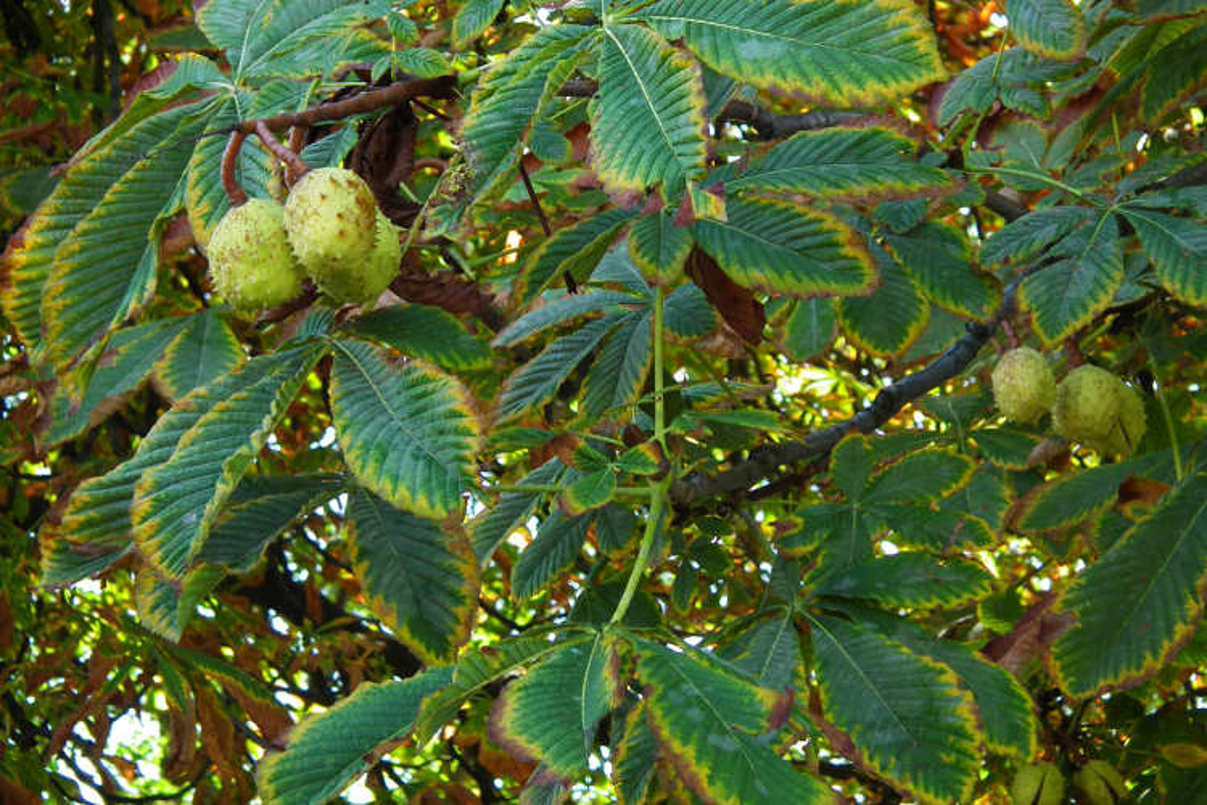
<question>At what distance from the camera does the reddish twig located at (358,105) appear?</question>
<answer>84.7cm</answer>
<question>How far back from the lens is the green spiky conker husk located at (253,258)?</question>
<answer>77.0cm</answer>
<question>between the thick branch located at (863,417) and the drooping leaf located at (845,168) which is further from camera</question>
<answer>the thick branch</answer>
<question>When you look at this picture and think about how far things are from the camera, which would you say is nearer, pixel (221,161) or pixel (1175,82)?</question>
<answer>pixel (221,161)</answer>
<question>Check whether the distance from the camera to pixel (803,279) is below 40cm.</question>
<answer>no</answer>
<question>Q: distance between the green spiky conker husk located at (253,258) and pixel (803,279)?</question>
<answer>27.7cm</answer>
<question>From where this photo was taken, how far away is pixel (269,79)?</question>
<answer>85.8cm</answer>
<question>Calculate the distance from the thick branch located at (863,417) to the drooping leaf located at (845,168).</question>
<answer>33.9cm</answer>
